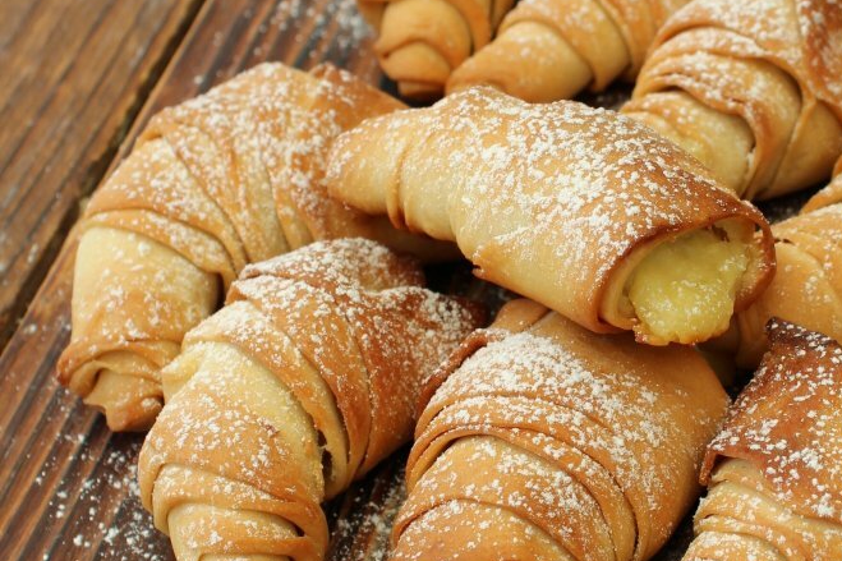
I'm wondering whether the lemon cream filling at x=689, y=285 is less wide than 0.7 in. No.
what depth is the croissant-shaped pastry at x=538, y=519 at
Reply in plain English. From where the picture was taken, the croissant-shaped pastry at x=538, y=519 is about 23.7 in away.
